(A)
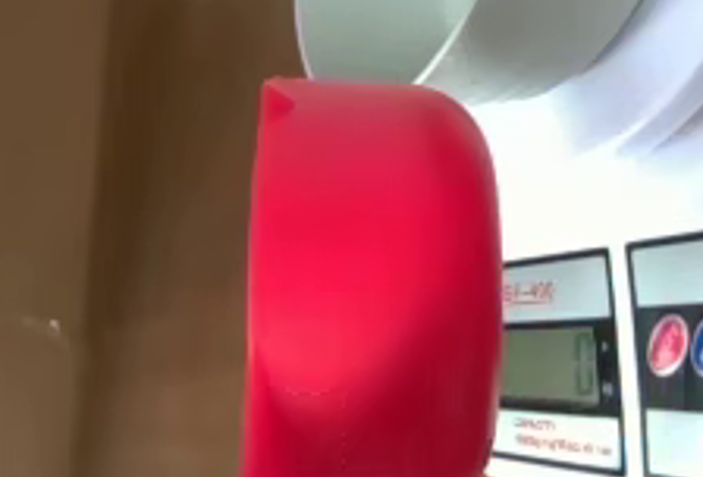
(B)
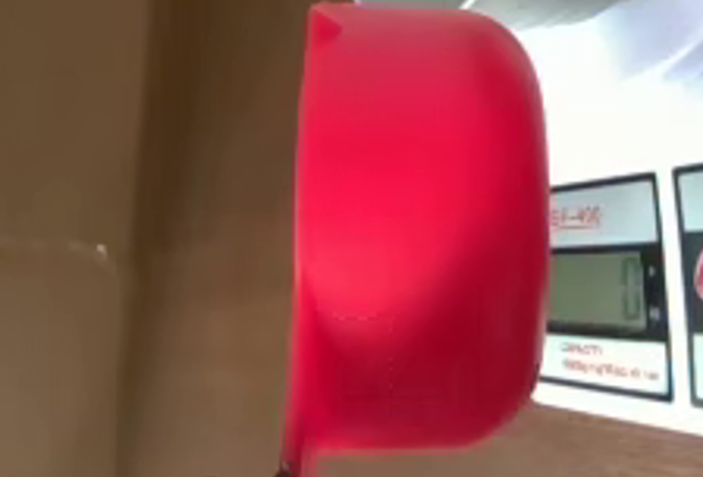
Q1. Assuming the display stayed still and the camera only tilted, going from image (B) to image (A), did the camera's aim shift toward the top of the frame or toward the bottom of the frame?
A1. toward the top of the frame

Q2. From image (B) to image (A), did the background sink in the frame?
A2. yes

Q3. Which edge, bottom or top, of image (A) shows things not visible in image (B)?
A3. top

